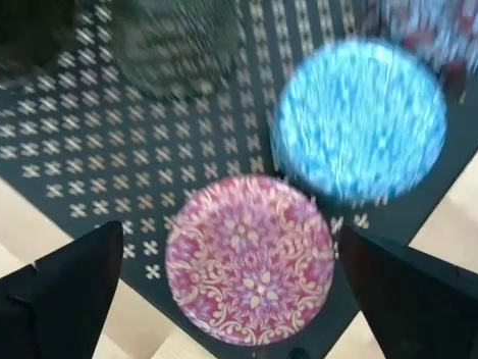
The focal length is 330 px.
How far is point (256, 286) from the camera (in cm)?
12.0
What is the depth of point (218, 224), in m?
0.122
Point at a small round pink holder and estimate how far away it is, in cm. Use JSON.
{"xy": [251, 251], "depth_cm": 12.1}
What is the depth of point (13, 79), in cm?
16.9
